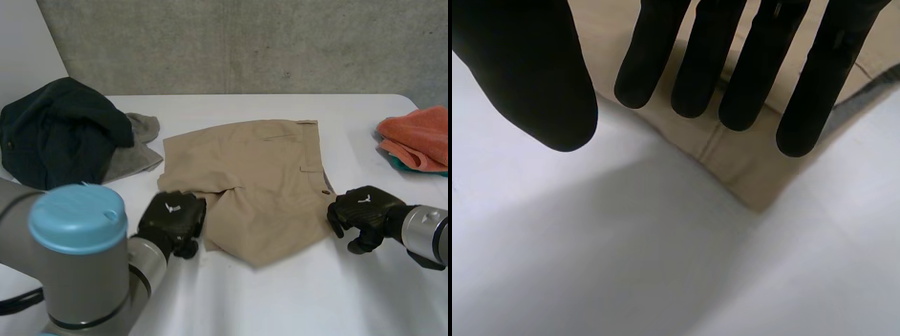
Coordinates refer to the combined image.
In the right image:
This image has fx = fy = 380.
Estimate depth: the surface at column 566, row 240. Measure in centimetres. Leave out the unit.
17.2
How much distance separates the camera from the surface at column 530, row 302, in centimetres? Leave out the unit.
15.6
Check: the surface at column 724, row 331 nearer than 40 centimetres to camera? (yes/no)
yes
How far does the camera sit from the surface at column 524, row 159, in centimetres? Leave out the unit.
18.5
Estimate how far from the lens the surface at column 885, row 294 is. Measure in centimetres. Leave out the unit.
19.5
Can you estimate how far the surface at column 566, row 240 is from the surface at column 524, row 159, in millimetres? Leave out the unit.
47
